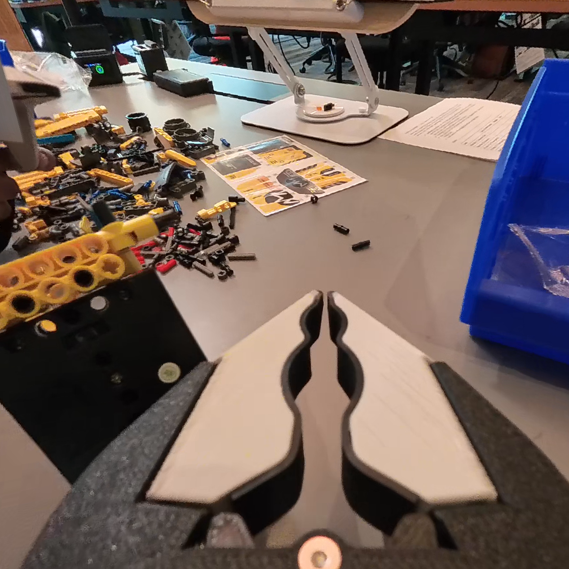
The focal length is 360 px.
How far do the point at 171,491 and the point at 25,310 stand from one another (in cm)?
7.9

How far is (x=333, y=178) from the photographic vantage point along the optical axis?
427mm

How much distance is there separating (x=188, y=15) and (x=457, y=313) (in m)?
2.84

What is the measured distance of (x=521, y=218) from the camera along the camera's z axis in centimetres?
31.8

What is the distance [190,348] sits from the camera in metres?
0.14

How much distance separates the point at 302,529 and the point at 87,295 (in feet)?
0.42

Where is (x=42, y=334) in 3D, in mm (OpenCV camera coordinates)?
(-72, 17, 119)

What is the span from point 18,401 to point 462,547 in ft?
0.41

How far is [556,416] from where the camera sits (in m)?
0.17

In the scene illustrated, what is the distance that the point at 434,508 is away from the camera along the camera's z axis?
0.182ft

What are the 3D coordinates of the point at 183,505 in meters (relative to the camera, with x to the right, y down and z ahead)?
(-0.017, 0.039, 0.062)

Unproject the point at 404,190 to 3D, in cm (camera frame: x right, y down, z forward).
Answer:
(13.1, -9.7, 38.8)

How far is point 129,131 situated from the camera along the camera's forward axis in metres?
0.62

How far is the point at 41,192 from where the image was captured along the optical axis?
449 millimetres

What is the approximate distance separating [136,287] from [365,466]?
0.321 feet

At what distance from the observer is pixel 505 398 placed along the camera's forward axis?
18.3 centimetres

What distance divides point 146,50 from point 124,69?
147 millimetres

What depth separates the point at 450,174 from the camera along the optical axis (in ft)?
1.33
